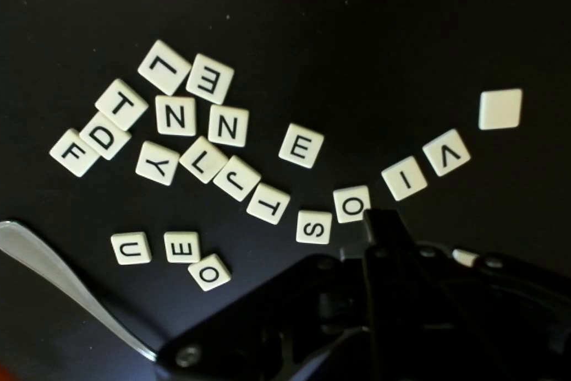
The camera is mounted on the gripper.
The blank tile at (500, 109) less wide than 1 centimetre?
A. No B. Yes
A. No
What distance separates the blank tile at (500, 109) from the camera?
A. 33 centimetres B. 20 centimetres
B. 20 centimetres
